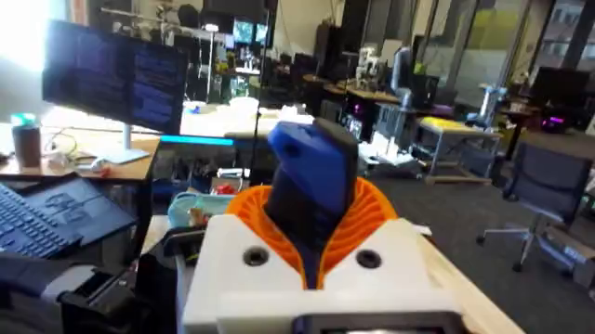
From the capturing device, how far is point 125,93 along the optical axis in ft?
4.941

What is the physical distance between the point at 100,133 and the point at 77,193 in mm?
1108

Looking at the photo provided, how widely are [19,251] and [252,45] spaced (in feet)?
14.074

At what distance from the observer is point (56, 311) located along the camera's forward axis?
1.171 ft

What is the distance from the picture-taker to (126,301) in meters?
0.356

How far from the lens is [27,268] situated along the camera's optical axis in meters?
0.385

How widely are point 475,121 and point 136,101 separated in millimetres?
4458

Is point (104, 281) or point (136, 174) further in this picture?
point (136, 174)

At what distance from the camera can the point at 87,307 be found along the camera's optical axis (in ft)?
1.133

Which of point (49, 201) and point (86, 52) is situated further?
point (86, 52)

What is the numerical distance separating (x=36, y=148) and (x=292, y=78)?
4.283 metres

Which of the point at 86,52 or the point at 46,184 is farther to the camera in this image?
the point at 86,52

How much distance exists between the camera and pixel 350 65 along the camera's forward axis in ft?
17.979

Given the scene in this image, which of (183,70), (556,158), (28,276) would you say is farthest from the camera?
(556,158)

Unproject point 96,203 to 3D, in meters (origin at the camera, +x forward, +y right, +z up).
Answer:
(0.940, -0.568, -0.115)

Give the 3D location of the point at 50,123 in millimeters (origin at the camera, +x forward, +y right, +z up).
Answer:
(1989, -1470, 226)

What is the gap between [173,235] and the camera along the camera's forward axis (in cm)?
28.7

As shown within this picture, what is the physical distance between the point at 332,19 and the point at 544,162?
389.2 centimetres

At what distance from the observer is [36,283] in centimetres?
36.7

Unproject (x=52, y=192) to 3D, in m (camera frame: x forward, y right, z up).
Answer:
(0.963, -0.706, -0.086)

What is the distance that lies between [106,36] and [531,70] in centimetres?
606.6

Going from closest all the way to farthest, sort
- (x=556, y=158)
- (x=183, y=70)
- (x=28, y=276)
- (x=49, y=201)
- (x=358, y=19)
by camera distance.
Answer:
(x=28, y=276) < (x=49, y=201) < (x=183, y=70) < (x=556, y=158) < (x=358, y=19)

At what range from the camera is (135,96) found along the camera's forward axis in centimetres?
150.7
